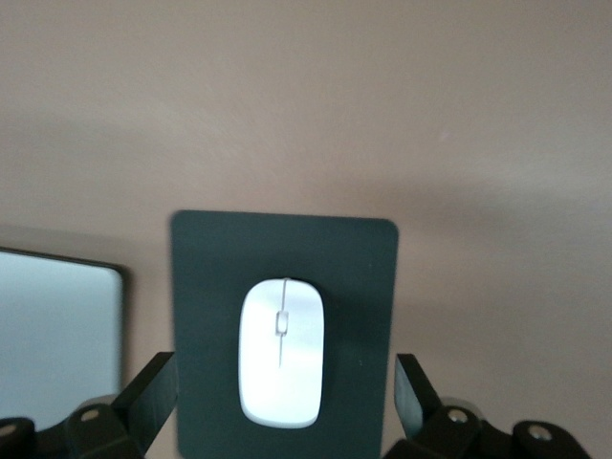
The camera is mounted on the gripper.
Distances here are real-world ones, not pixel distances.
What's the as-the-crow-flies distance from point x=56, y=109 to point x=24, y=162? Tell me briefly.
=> ~47 millimeters
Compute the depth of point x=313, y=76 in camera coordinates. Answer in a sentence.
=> It's about 244 millimeters away.
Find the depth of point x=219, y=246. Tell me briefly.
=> 267 millimeters or so.
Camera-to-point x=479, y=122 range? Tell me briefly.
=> 241 millimeters, roughly.
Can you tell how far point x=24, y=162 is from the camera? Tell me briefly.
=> Around 267 millimeters.
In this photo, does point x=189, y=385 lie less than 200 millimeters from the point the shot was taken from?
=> No
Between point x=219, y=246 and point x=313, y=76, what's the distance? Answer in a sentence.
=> I'd say 134 millimeters.
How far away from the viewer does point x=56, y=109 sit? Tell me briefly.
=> Close to 259 millimeters.
